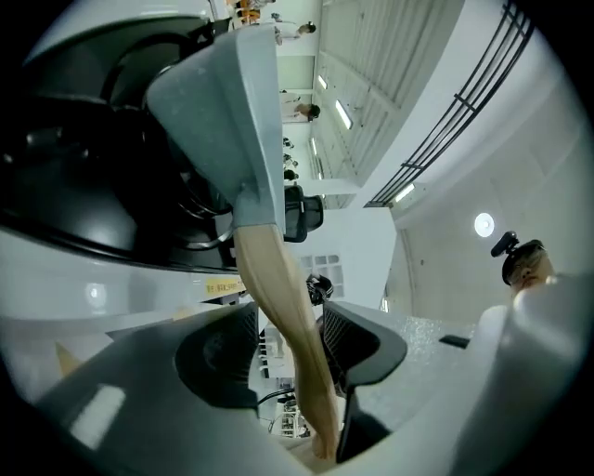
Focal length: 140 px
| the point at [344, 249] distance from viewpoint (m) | 3.167 |
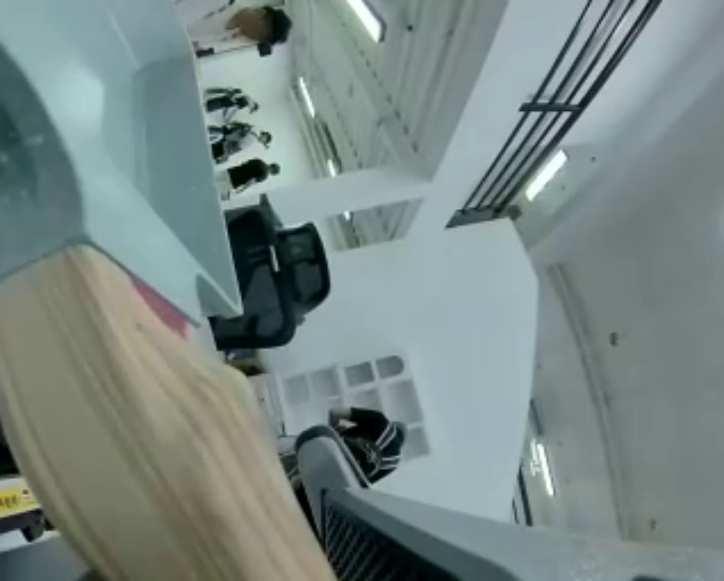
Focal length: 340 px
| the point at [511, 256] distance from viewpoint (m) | 3.846 |
